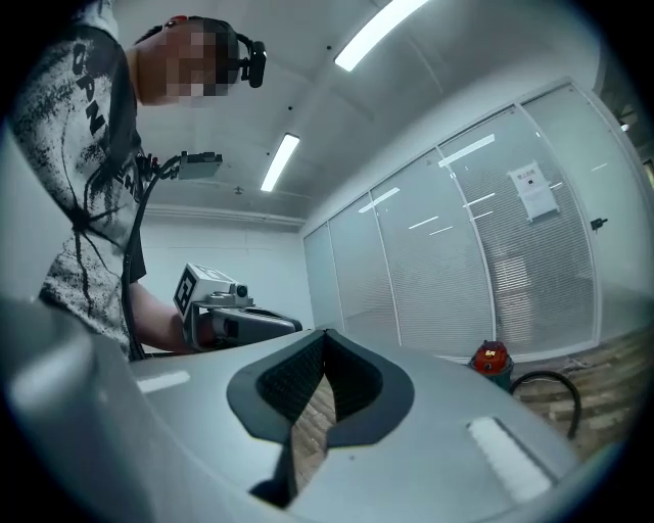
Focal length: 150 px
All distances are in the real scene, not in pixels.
<question>How far is the spot at (337, 200) to the spot at (445, 184)?</question>
<answer>1.85m.</answer>
<question>From the spot at (242, 142), how far is the spot at (264, 157)?</question>
<answer>0.54m.</answer>
<question>How long would a straight line from the spot at (197, 255) to the spot at (259, 132) be?</question>
<answer>2.66m.</answer>
